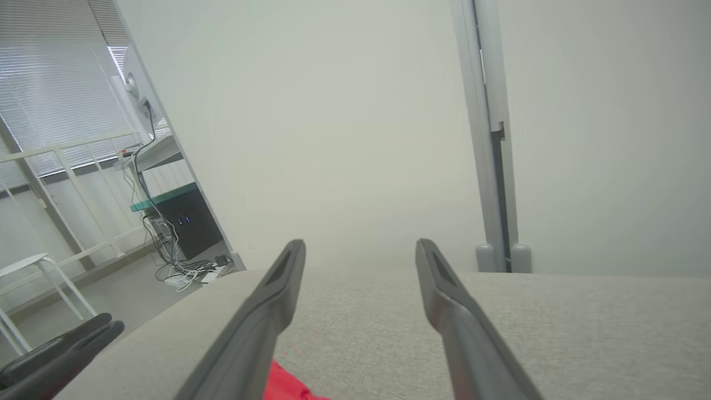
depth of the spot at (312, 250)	936 mm
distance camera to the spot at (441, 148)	599 mm
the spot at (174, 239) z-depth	2035 mm
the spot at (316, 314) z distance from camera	353 mm
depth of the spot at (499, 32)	465 mm
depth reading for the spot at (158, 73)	921 mm
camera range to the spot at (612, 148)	453 mm
